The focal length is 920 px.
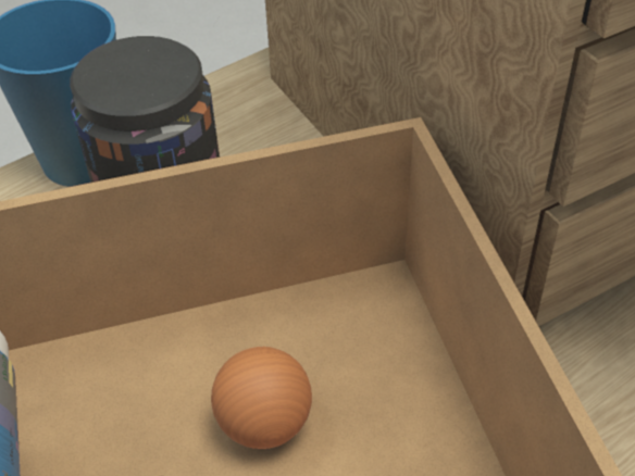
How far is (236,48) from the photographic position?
2.07m

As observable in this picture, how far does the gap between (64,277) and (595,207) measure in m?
0.31

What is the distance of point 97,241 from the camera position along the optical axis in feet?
1.75

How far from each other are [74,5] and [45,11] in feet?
0.07

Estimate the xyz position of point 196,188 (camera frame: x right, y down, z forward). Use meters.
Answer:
(-0.069, -0.028, 0.526)

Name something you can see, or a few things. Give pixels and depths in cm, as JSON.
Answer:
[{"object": "ball", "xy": [261, 397], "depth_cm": 48.9}, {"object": "cup", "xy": [47, 92], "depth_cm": 60.7}]

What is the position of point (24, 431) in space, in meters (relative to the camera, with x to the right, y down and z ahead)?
(-0.171, 0.113, 0.539)

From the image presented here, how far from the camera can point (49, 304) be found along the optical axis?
561 millimetres

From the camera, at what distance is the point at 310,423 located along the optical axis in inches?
21.15

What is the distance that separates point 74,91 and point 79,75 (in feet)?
0.05

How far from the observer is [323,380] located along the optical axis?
557 millimetres

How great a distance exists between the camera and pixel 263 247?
0.58 m

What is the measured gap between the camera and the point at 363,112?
0.64 m

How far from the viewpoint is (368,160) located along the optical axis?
1.796 ft
